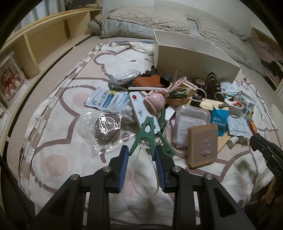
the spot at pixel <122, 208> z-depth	0.118 metres.
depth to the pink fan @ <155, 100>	0.195 metres.
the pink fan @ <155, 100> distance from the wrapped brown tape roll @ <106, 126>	0.100 metres.
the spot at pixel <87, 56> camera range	0.365 metres.
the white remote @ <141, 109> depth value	0.192 metres.
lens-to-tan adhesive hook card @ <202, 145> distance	0.164 metres.
